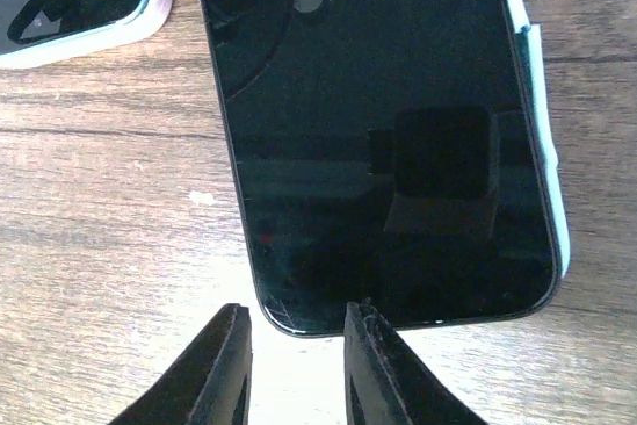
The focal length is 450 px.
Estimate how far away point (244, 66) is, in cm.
11.6
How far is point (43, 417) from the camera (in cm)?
18.3
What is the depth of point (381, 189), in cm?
10.8
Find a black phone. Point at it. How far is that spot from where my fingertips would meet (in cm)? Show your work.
Where the fingertips would meet: pixel (297, 331), depth ≈ 9.5 cm
Black phone: pixel (378, 64), depth ≈ 10.7 cm
Ahead = object depth - fingertip depth = 10.7 - 9.5 = 1.2 cm
Right of the fingertips ≈ 1.9 cm
Down from the fingertips ≈ -5.9 cm
Distance = sqrt(ahead^2 + right^2 + down^2) = sqrt(1.2^2 + 1.9^2 + (-5.9)^2) = 6.3 cm
